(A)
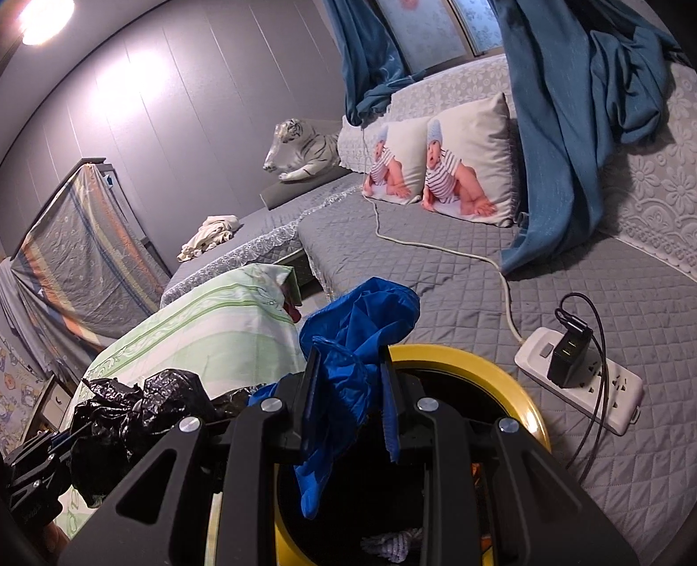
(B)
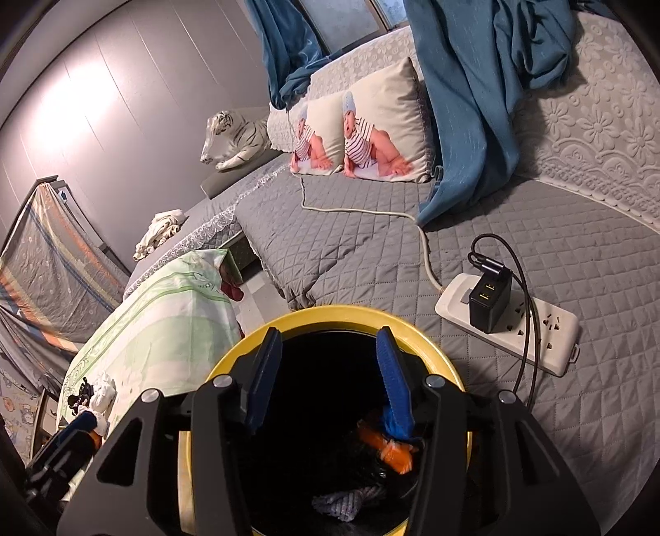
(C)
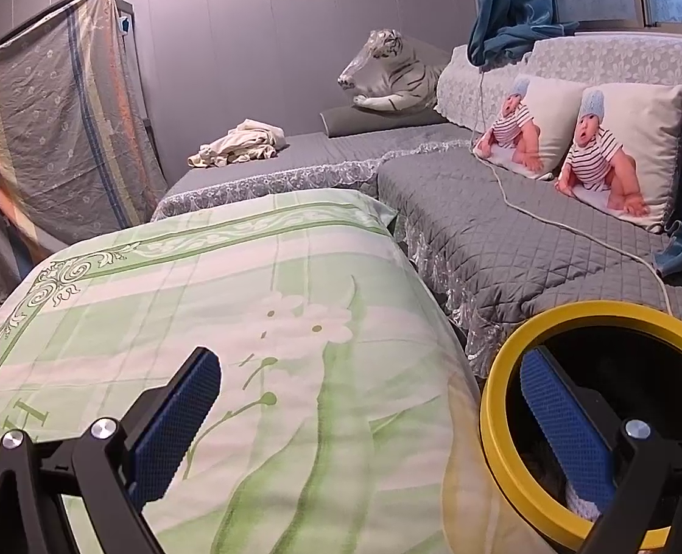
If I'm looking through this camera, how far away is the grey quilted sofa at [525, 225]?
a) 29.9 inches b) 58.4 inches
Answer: a) 29.9 inches
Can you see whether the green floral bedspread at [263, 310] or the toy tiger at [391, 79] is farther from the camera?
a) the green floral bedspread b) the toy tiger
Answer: b) the toy tiger
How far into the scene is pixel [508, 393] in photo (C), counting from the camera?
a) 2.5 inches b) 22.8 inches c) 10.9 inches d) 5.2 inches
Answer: c) 10.9 inches
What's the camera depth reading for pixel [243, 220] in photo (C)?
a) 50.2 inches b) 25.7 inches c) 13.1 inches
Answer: b) 25.7 inches
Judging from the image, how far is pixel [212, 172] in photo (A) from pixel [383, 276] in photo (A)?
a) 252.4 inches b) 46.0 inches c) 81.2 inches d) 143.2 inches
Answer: c) 81.2 inches
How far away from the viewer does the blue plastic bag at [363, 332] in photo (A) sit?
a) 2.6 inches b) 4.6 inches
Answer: b) 4.6 inches
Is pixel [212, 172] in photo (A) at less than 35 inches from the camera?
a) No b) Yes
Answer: a) No
